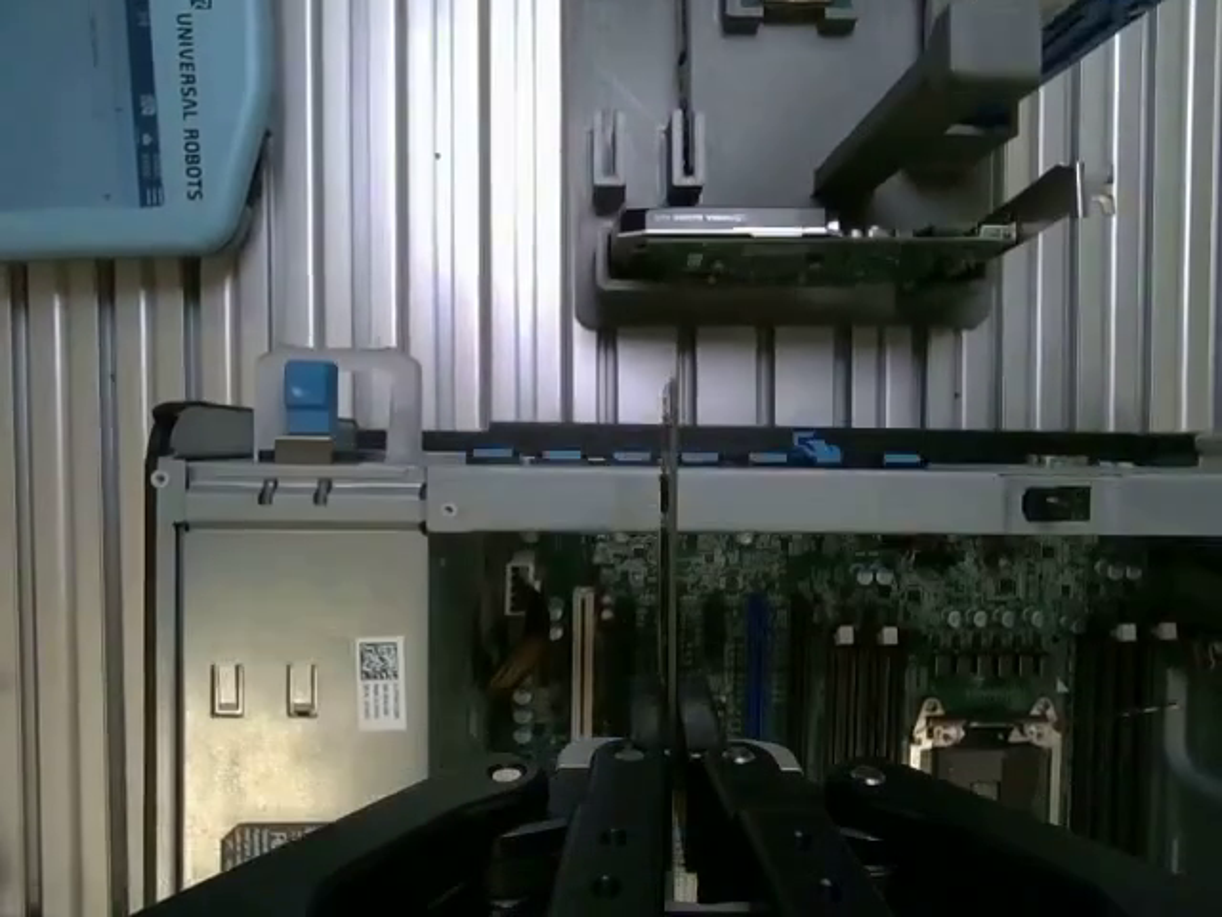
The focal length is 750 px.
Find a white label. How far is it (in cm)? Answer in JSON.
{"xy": [379, 654], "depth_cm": 20.4}
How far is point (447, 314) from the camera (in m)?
0.363
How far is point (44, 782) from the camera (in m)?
0.357
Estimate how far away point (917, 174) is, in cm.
36.6
